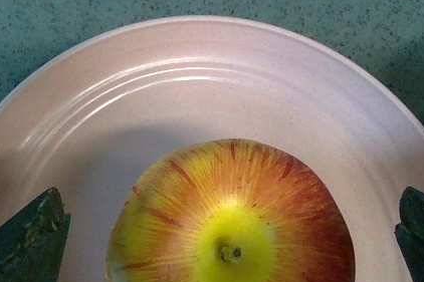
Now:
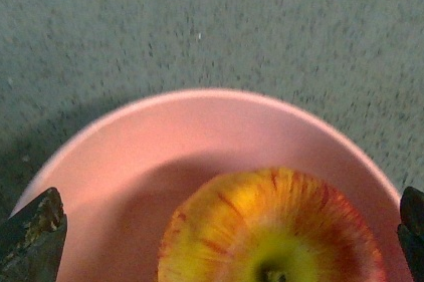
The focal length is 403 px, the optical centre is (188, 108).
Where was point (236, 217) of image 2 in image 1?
moved
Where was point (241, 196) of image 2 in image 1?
moved
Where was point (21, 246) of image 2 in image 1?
on the gripper
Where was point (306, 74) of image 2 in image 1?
out of view
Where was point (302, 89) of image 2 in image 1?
out of view
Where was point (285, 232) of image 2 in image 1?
moved
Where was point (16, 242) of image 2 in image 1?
on the gripper
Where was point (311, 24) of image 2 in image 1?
out of view
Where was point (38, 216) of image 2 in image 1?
on the gripper
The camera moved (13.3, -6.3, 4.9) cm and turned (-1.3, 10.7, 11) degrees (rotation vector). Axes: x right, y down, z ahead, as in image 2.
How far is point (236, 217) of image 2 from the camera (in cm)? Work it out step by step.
Same point in image 1: it moved, so can't triangulate
Estimated depth ≈ 11.5 cm
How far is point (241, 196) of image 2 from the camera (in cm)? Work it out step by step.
Same point in image 1: it moved, so can't triangulate
Estimated depth ≈ 11.8 cm
